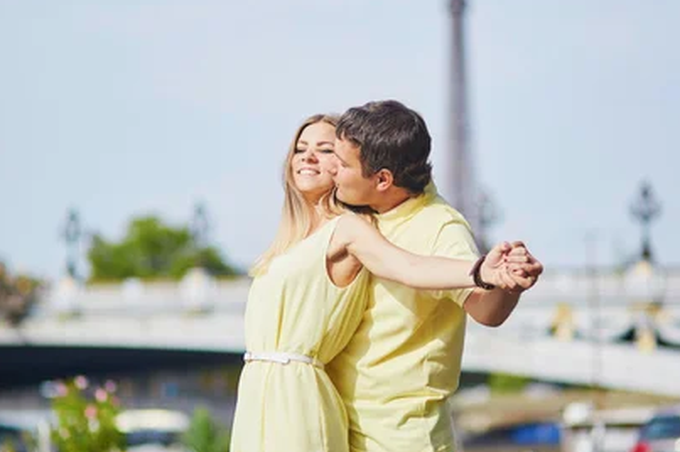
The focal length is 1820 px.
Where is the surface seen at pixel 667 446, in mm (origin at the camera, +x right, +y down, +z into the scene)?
(3085, 2076, 17157)

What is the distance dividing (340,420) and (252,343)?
0.28 meters

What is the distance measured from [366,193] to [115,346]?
159 feet

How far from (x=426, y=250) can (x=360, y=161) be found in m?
0.25

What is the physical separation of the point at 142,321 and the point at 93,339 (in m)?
1.73

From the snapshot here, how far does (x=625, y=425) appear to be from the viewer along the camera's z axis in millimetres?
48233

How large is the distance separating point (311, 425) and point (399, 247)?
43 cm

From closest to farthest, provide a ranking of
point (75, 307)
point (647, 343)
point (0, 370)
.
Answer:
point (647, 343) < point (75, 307) < point (0, 370)

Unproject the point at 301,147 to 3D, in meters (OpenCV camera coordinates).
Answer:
(-0.09, -0.19, 4.41)

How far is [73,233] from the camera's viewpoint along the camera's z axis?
6326 cm

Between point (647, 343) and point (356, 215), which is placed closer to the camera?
point (356, 215)

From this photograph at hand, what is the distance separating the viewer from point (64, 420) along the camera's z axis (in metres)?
11.7

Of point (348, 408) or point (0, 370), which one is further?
point (0, 370)

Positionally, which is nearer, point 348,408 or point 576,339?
point 348,408

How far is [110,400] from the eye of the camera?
11963mm

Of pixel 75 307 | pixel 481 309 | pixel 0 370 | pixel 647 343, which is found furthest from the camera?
pixel 0 370

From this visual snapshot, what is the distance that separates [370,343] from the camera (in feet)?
13.2

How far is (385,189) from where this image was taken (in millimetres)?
4093

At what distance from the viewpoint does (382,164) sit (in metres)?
4.04

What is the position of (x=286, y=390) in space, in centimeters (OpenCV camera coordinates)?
(-12, 35, 390)

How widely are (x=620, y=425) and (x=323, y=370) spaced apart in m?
45.4

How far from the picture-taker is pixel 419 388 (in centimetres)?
397

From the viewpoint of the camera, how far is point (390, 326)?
4000 millimetres
